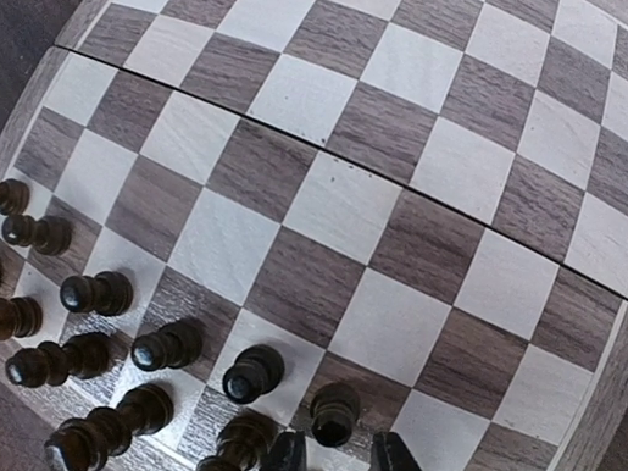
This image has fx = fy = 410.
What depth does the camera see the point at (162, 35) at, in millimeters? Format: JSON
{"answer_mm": 149}
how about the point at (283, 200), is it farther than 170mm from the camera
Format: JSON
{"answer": false}
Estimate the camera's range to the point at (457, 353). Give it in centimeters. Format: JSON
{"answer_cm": 12.4}
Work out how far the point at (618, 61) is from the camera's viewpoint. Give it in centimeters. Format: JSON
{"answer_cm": 13.2}
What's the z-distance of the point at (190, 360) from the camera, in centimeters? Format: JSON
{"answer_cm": 12.7}
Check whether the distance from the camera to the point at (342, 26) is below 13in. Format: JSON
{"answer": true}
